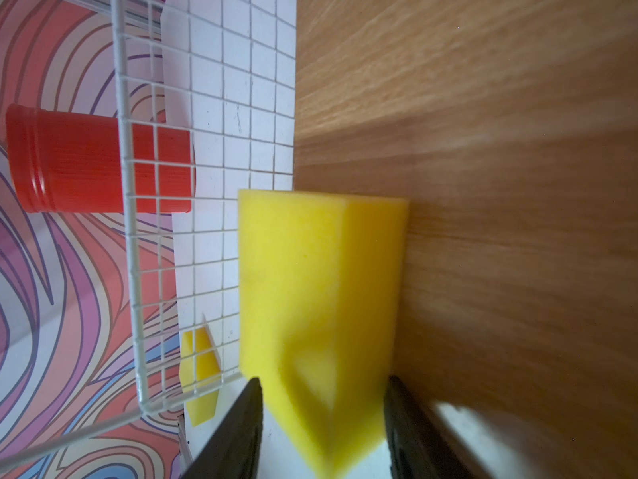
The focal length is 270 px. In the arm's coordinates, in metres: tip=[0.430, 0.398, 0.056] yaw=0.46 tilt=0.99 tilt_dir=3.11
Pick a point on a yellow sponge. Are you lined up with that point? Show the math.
Yellow sponge: at (319, 245)
Spot straight below the gripper: (316, 392)
Error right in the image ≈ 0.010 m
Error up in the image ≈ 0.050 m
Image right, in the arm's axes = (cos(yaw), sin(yaw)) = (cos(0.46), sin(0.46)) = (0.896, 0.444)
Image up, in the arm's axes = (-sin(yaw), cos(yaw)) = (-0.444, 0.896)
Move = error right × image right + error up × image up = 0.010 × (0.896, 0.444) + 0.050 × (-0.444, 0.896) = (-0.013, 0.049) m
Target = tip + move = (0.430, 0.398) + (-0.013, 0.049) = (0.417, 0.447) m
Length of the move = √((-0.013)² + 0.049²) = 0.051 m
Lined up (within 0.02 m)? 0.051 ≥ 0.02, so no
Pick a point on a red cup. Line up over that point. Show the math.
Red cup: at (61, 147)
Spot straight below the gripper: (316, 392)
Error right in the image ≈ -0.280 m
Error up in the image ≈ 0.123 m
Image right, in the arm's axes = (cos(yaw), sin(yaw)) = (cos(0.46), sin(0.46)) = (0.896, 0.444)
Image up, in the arm's axes = (-sin(yaw), cos(yaw)) = (-0.444, 0.896)
Move = error right × image right + error up × image up = -0.280 × (0.896, 0.444) + 0.123 × (-0.444, 0.896) = (-0.305, -0.014) m
Target = tip + move = (0.430, 0.398) + (-0.305, -0.014) = (0.125, 0.384) m
Length of the move = √((-0.305)² + (-0.014)²) = 0.305 m
Lined up before moving (within 0.02 m)? 0.305 ≥ 0.02, so no
